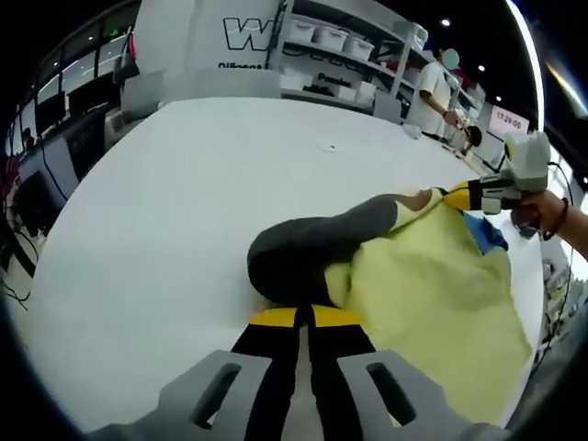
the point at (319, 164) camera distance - 29.9cm.
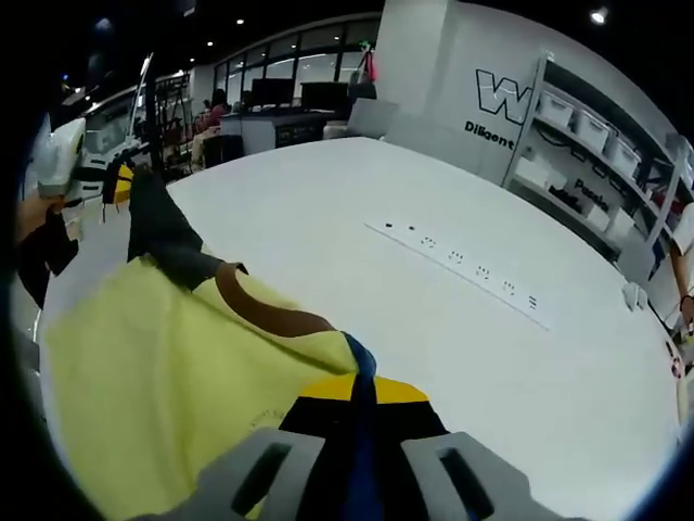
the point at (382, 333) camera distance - 18.6cm.
